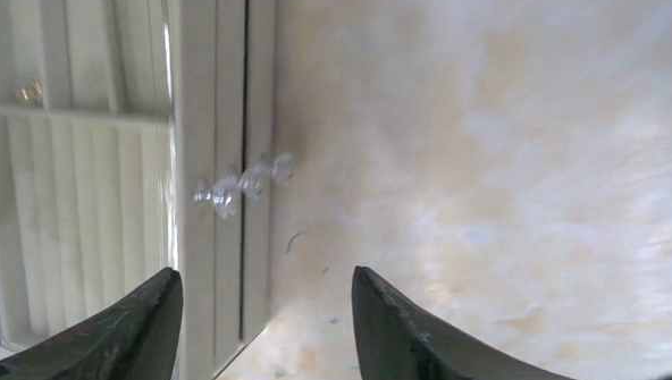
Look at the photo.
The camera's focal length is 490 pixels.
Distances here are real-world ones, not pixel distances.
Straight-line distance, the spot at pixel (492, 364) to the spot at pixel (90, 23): 9.7 inches.
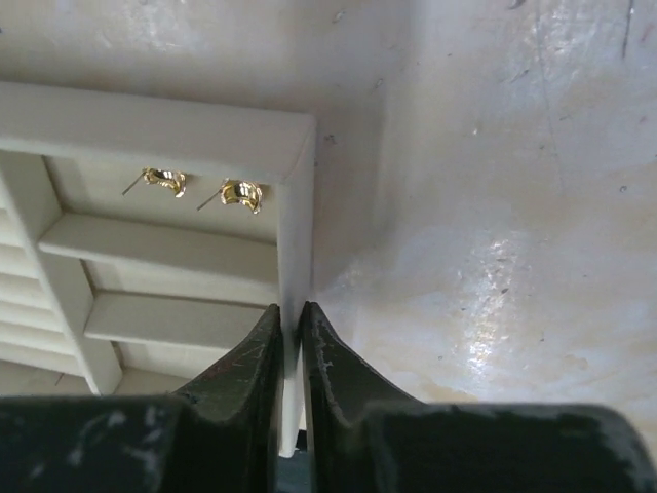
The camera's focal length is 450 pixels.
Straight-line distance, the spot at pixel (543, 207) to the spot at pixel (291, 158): 2.7 inches.
